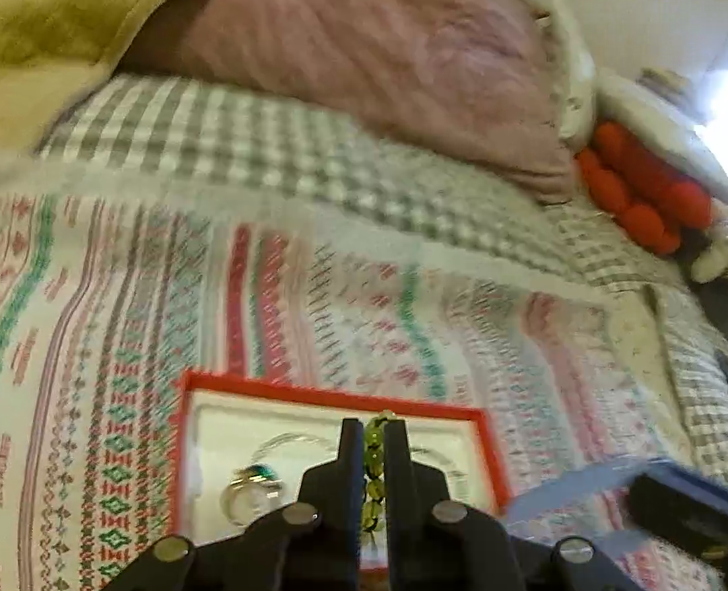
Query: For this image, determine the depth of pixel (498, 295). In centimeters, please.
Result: 41.2 centimeters
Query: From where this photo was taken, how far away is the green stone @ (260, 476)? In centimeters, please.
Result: 16.1 centimeters
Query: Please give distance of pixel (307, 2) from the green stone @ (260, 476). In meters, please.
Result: 0.572 meters
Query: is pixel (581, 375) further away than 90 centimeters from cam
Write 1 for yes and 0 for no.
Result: 0
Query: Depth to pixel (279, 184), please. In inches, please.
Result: 13.6 inches
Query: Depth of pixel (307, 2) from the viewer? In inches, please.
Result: 18.3 inches
